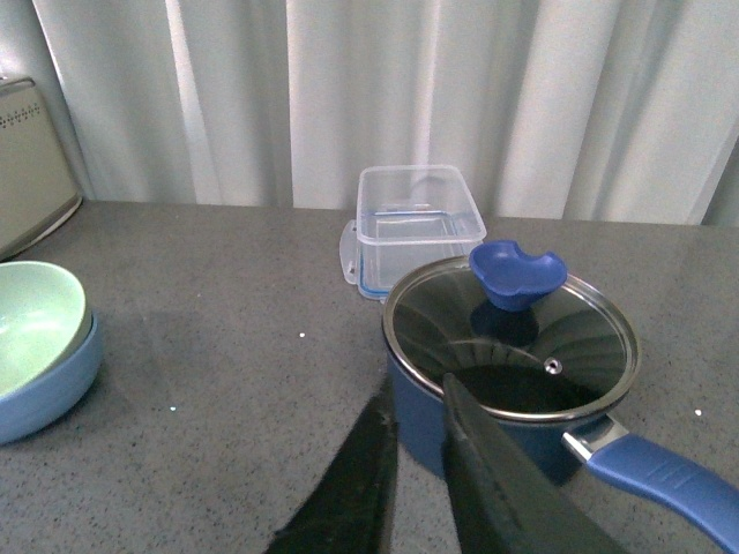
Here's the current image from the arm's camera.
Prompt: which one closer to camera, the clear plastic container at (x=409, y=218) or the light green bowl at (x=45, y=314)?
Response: The light green bowl

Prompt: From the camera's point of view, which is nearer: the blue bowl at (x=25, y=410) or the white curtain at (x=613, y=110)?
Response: The blue bowl

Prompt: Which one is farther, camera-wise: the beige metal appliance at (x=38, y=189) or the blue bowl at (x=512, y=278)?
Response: The beige metal appliance

